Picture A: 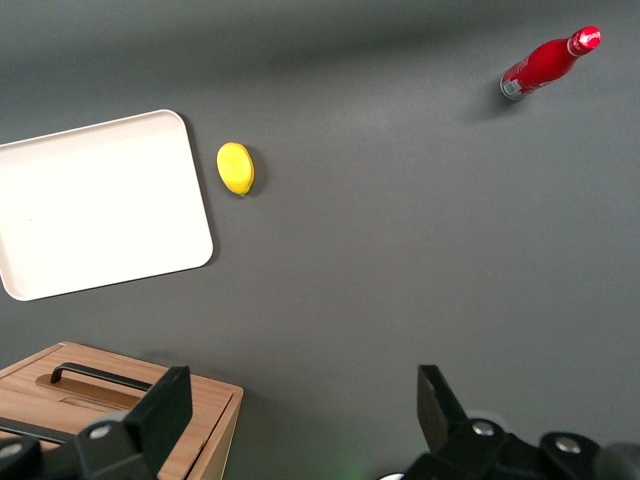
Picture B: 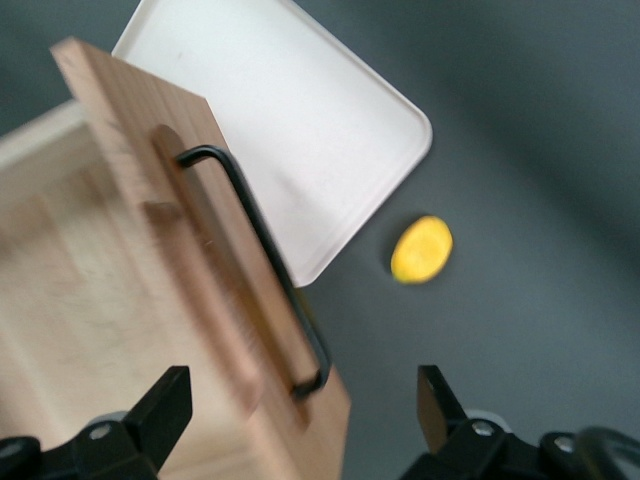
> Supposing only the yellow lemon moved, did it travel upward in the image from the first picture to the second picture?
no
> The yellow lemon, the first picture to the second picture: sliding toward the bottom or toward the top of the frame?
toward the bottom
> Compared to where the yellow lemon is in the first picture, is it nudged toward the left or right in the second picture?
right
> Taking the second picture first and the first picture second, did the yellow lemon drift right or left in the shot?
left
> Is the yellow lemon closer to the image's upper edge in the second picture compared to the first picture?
no
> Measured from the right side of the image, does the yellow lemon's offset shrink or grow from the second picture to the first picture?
grow
